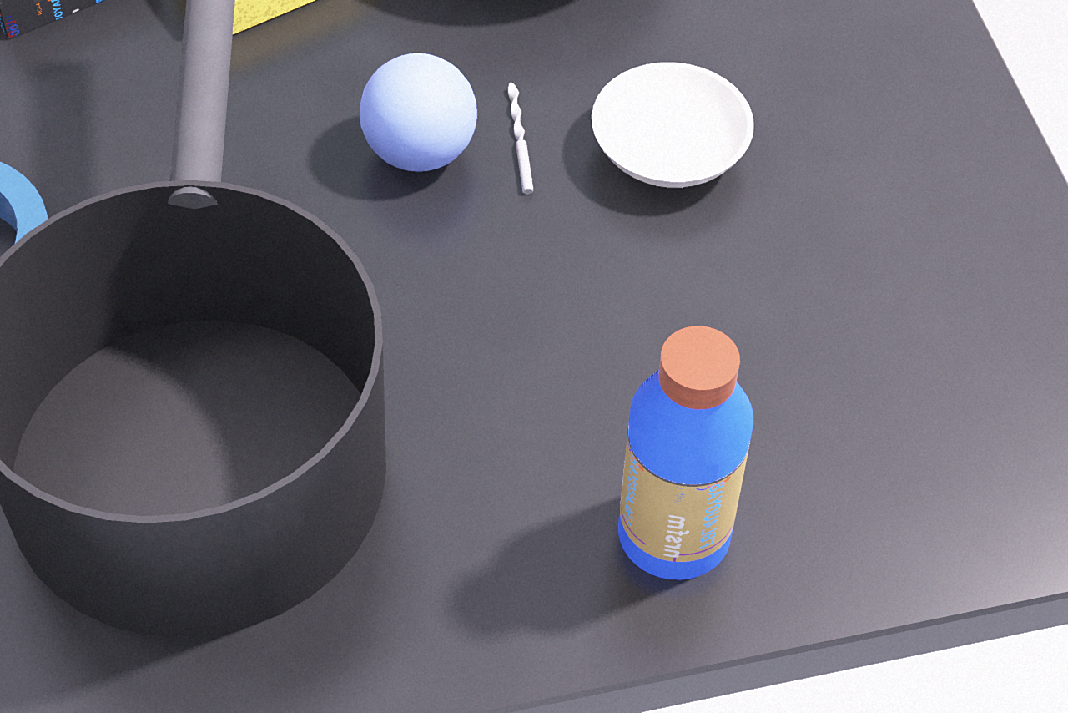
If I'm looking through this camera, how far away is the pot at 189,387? 34.5in
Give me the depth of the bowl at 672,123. 38.5in
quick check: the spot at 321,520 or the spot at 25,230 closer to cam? The spot at 321,520
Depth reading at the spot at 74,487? 33.2in
